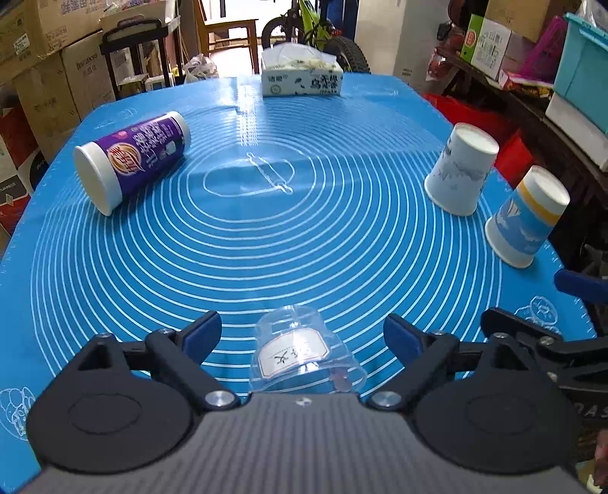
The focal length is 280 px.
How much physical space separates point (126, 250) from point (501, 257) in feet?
1.202

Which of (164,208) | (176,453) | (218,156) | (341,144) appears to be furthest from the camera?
(341,144)

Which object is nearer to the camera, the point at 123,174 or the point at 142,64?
the point at 123,174

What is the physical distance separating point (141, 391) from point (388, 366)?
0.164 m

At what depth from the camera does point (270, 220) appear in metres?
0.255

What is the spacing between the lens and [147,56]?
0.936m

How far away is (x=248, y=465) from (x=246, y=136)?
0.361m

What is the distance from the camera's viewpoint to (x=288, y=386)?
0.121m

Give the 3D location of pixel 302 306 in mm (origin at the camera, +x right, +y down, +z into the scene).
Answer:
(-2, 43, 204)

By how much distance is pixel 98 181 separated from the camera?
0.676 feet

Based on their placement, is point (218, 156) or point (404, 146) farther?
point (404, 146)

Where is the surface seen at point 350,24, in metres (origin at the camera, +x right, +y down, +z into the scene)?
(0.318, -1.558, 1.501)

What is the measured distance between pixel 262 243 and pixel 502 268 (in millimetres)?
235

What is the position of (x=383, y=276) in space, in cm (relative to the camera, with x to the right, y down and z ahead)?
(6.4, 2.3, 22.3)

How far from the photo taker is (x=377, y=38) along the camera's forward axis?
125.7 centimetres

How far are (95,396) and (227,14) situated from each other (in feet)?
10.686

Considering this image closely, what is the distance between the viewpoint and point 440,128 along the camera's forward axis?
1.310 feet

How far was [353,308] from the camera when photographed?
8.08 inches

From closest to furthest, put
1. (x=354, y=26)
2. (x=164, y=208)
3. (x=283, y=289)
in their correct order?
(x=283, y=289)
(x=164, y=208)
(x=354, y=26)

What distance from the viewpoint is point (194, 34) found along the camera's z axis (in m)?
1.383

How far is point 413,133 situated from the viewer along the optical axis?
1.228 feet

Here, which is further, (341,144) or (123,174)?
(341,144)

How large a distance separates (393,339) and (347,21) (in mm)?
2158
